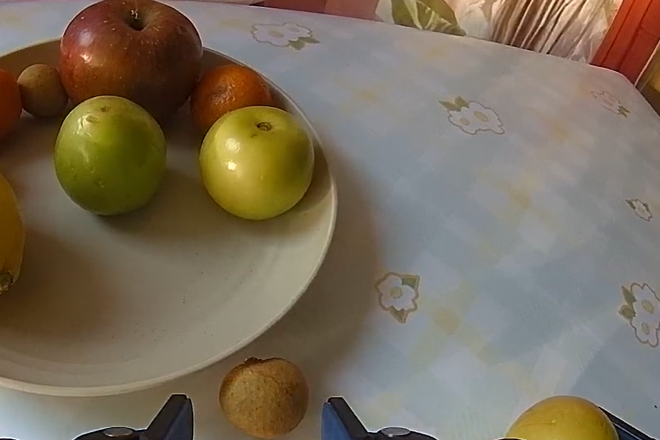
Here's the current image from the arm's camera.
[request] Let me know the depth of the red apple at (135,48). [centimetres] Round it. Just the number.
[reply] 20
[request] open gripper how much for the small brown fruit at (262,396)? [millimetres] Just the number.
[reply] 28
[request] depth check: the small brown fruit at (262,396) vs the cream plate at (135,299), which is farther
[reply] cream plate
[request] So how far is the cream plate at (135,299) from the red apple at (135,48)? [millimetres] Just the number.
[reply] 103
